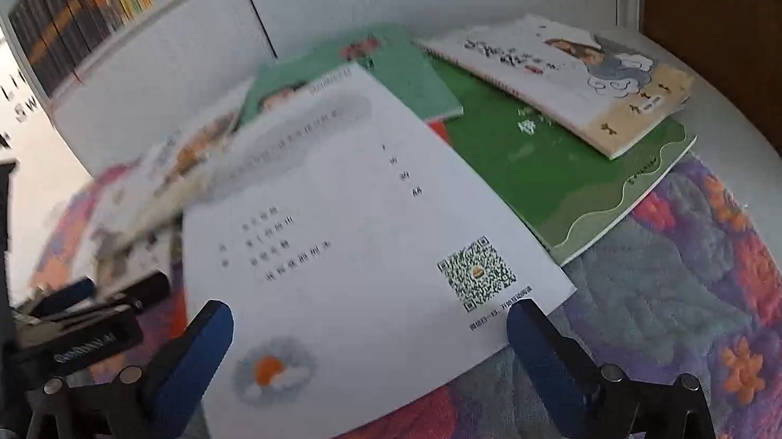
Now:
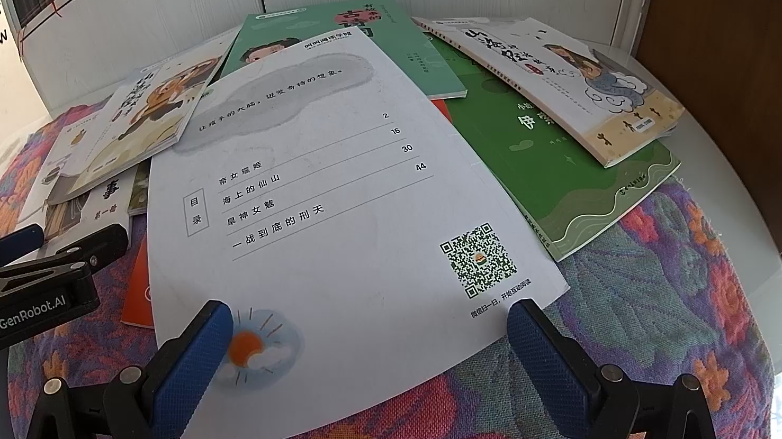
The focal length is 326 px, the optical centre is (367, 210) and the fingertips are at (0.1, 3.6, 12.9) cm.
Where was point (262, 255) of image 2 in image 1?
[281, 289]
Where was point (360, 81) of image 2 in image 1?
[360, 116]
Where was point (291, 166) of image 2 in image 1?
[302, 208]
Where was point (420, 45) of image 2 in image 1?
[418, 69]
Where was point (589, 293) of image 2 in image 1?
[598, 293]
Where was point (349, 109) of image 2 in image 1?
[350, 146]
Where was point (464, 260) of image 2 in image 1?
[461, 276]
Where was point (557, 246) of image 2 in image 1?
[559, 249]
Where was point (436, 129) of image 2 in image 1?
[431, 153]
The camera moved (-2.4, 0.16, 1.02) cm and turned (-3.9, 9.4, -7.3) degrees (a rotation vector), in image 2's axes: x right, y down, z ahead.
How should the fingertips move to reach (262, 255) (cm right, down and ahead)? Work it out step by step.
In image 1: (281, 289)
Lens distortion: small
Corrected for the turn = (281, 289) rotated by (3.9, -9.4, 7.3) degrees = (214, 254)
Disparity in x = 214 - 262 = -48 px
Pixels from centre = 214 - 367 = -153 px
Depth = (focal length × move right - pixels from centre × move ahead) / disparity = (326 × (-2.4) - (-153) × 1.02) / (-48) = (-782.4 - (-156.06)) / (-48) = -626.34 / (-48) = 13.0 cm
Right of the camera ≈ -4.4 cm
Down from the camera ≈ 1.9 cm
From the fingertips = (right, down, depth) - fingertips = (-4.4, 1.9, 13.0) - (0.1, 3.6, 12.9) = (-4.5, -1.7, 0.1) cm
Between the fingers? maybe
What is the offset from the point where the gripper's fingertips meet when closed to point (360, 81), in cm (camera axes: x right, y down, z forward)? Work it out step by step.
In image 1: (360, 116)
Lens distortion: small
Corrected for the turn = (360, 116) rotated by (3.9, -9.4, 7.3) degrees = (319, 86)
Disparity in x = 319 - 360 = -41 px
Pixels from centre = 319 - 367 = -48 px
Depth = (focal length × move right - pixels from centre × move ahead) / disparity = (326 × (-2.4) - (-48) × 1.02) / (-41) = (-782.4 - (-48.96)) / (-41) = -733.44 / (-41) = 17.9 cm
Right of the camera ≈ -0.4 cm
Down from the camera ≈ -7.5 cm
From the fingertips = (right, down, depth) - fingertips = (-0.4, -7.5, 17.9) - (0.1, 3.6, 12.9) = (-0.5, -11.1, 5.0) cm
Between the fingers? no
